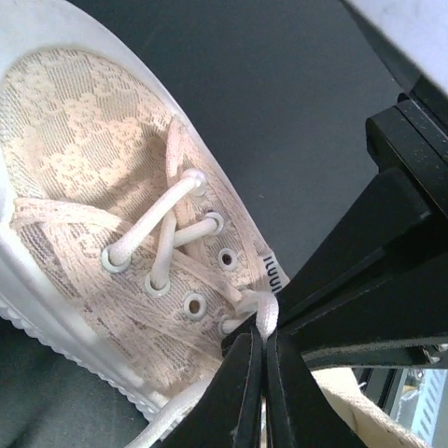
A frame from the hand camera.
From the wrist camera, does the sneaker at [90, 177] show up left or right of the gripper? Left.
